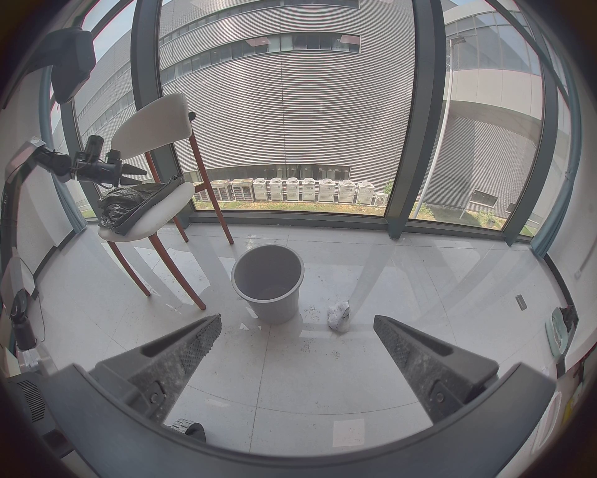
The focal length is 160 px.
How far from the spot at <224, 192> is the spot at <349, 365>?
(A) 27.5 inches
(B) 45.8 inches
(B) 45.8 inches

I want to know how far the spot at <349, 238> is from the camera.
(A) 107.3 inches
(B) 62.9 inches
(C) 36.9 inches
(C) 36.9 inches

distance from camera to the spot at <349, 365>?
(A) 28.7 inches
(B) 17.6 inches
(B) 17.6 inches

